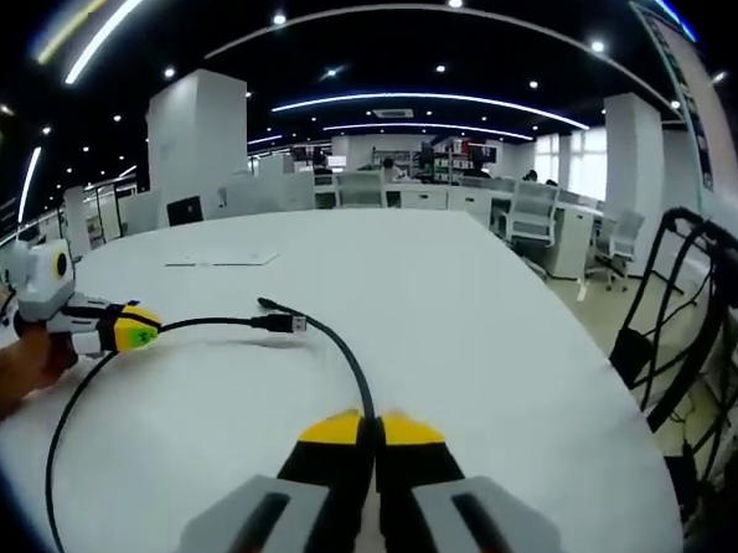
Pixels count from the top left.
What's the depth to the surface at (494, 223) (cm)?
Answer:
224.3 cm.
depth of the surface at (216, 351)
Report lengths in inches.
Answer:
8.2 in.
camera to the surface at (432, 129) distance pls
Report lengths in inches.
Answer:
206.1 in.
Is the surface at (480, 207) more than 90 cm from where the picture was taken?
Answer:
Yes.
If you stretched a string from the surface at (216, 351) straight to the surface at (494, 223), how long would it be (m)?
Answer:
2.497 m.
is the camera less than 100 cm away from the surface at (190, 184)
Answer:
No.
